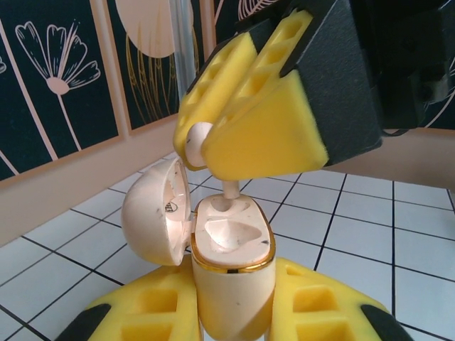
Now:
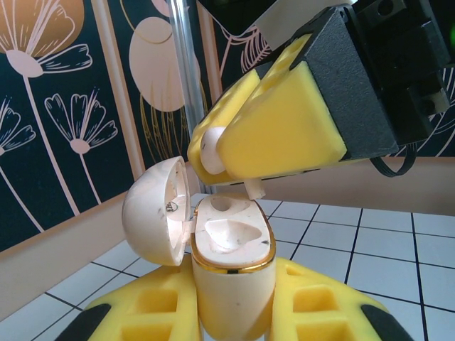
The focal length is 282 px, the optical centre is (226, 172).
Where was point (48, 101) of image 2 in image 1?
[20, 29]
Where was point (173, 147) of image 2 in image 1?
[160, 97]
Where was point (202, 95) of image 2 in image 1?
[194, 44]
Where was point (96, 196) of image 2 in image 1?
[76, 142]
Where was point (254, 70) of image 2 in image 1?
moved
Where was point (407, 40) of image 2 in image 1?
moved
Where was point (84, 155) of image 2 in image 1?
[62, 96]
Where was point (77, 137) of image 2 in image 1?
[55, 75]
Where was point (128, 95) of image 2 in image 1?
[112, 34]
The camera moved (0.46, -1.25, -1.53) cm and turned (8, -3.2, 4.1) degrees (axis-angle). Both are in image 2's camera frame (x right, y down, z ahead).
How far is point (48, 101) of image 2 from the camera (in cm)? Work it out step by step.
Same point in image 1: (20, 29)
Lens distortion: small
Without the rotation = (20, 29) rotated by (-8, 3.2, -4.1) degrees = (46, 93)
Parallax in y = 93 - 101 = -8 px, too small to triangulate
Depth by eye ≈ 52.5 cm
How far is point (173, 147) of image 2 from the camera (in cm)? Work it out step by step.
Same point in image 1: (160, 97)
Lens distortion: small
Without the rotation = (160, 97) rotated by (-8, 3.2, -4.1) degrees = (174, 143)
Parallax in y = 143 - 147 = -4 px, too small to triangulate
Depth by eye ≈ 83.4 cm
